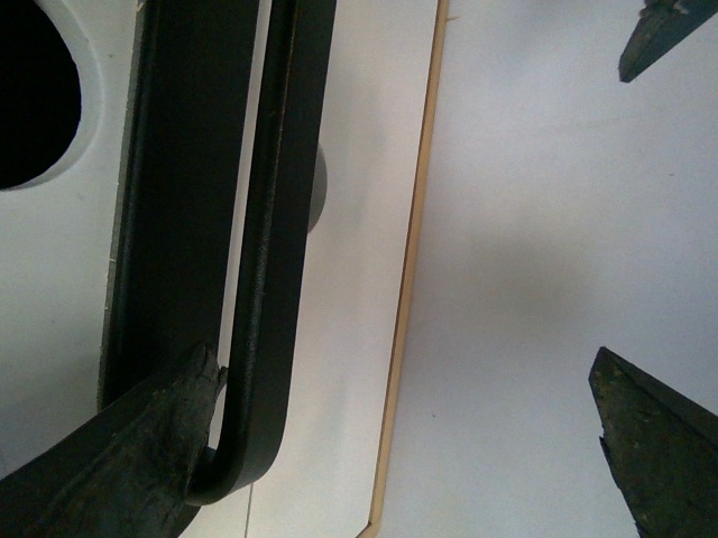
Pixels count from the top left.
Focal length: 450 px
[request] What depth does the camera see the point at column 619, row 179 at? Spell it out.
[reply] Twenty centimetres.
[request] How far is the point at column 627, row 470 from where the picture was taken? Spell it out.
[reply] Nine centimetres.
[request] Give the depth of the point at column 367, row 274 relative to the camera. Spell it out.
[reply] Twenty-one centimetres.
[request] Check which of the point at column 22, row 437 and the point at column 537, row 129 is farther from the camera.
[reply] The point at column 537, row 129.
